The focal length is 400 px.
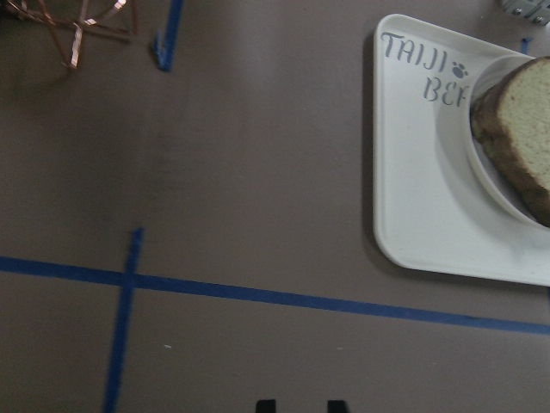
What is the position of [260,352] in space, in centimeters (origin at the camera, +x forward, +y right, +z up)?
(30.5, -1.1, -11.1)

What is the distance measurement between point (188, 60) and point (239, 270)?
0.19 metres

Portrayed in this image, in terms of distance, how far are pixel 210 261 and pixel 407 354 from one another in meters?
0.18

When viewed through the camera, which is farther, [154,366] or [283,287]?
[283,287]

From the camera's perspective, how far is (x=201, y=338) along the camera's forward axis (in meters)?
0.30

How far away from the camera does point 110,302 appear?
0.935 feet

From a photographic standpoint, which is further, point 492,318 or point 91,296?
point 492,318

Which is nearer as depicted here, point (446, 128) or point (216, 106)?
point (216, 106)

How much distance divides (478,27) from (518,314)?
321mm

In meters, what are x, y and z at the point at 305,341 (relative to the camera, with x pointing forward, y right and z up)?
(0.317, 0.025, -0.107)

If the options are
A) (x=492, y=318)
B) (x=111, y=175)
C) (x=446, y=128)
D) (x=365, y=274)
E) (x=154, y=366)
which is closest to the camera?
(x=154, y=366)

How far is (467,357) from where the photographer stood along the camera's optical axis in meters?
0.35

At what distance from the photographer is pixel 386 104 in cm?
39.6

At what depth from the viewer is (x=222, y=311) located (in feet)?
1.00

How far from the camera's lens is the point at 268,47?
375mm

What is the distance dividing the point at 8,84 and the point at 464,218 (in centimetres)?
40.6

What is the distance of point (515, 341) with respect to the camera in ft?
1.22

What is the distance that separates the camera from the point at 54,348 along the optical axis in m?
0.27

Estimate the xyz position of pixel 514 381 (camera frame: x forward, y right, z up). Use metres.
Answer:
(0.360, 0.217, -0.159)

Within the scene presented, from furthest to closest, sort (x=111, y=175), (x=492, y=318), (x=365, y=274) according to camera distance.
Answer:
1. (x=492, y=318)
2. (x=365, y=274)
3. (x=111, y=175)

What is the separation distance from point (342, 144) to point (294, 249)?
0.11 metres

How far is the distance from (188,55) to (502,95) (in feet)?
0.94

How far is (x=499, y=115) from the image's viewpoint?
14.54 inches
